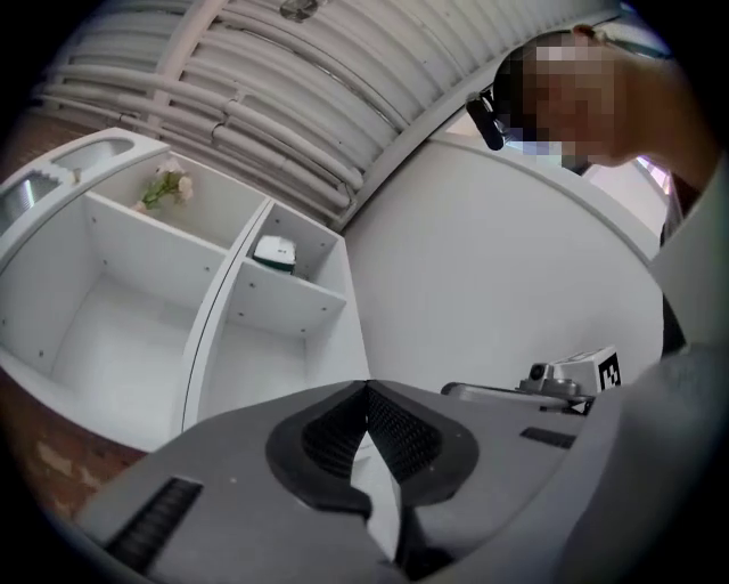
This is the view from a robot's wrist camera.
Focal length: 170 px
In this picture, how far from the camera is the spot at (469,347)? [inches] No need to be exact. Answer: 19
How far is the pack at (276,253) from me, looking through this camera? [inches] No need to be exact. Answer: 13
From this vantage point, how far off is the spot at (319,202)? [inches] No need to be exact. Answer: 44
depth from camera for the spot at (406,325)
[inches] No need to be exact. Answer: 27
